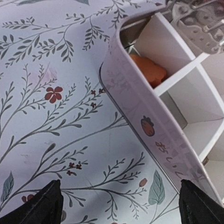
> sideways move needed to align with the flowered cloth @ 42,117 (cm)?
left: 6.0cm
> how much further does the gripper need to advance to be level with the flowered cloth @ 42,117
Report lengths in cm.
3.6cm
